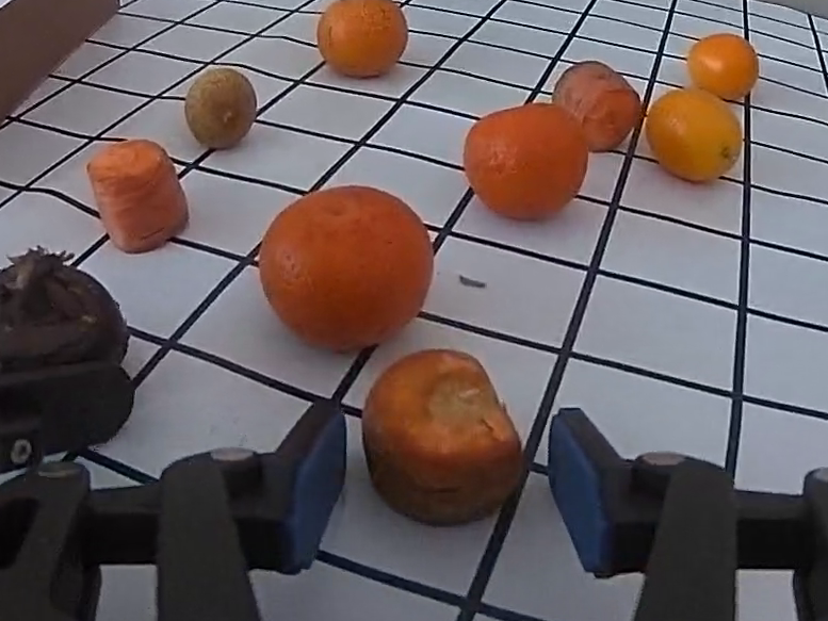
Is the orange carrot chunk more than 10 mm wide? Yes
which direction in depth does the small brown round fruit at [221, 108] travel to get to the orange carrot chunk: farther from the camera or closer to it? Closer
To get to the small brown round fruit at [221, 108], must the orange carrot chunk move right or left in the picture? Left
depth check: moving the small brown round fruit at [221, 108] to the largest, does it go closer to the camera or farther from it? Closer
